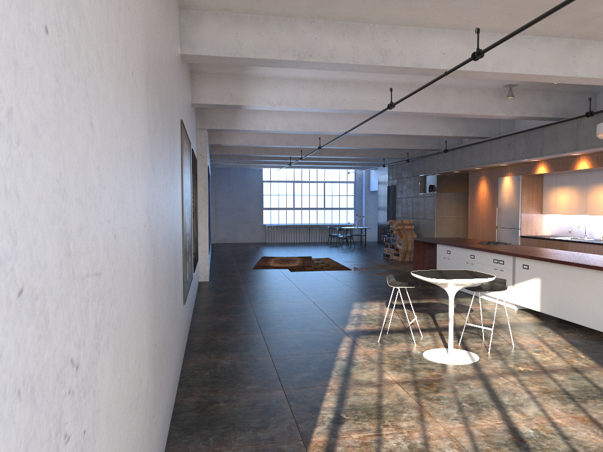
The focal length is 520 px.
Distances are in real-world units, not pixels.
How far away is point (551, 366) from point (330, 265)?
976 centimetres

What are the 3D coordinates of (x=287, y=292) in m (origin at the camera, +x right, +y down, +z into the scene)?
(-0.73, 1.10, 10.39)

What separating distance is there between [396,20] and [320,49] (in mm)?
986

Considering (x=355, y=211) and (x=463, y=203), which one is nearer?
(x=463, y=203)

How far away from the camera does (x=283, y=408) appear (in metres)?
4.41

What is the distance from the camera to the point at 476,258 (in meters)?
9.88

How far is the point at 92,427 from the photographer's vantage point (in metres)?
1.53

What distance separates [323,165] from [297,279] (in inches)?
412

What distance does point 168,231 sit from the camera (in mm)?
4171

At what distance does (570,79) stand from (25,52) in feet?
24.8

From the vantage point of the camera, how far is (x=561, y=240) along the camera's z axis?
10670mm

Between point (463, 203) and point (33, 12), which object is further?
point (463, 203)

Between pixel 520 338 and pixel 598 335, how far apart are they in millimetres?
1093

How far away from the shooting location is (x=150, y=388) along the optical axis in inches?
114

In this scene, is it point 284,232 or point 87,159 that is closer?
point 87,159

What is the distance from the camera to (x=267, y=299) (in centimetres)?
966

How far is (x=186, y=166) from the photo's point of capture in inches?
269

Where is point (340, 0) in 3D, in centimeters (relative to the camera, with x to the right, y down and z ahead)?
(18, -260, 571)

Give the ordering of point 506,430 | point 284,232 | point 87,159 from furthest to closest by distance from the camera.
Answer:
point 284,232 → point 506,430 → point 87,159

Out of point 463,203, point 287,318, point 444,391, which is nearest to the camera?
point 444,391

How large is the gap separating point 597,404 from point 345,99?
21.5ft

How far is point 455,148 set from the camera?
14.0 meters

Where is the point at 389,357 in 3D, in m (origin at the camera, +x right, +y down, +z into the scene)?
(0.75, 1.36, 5.92)
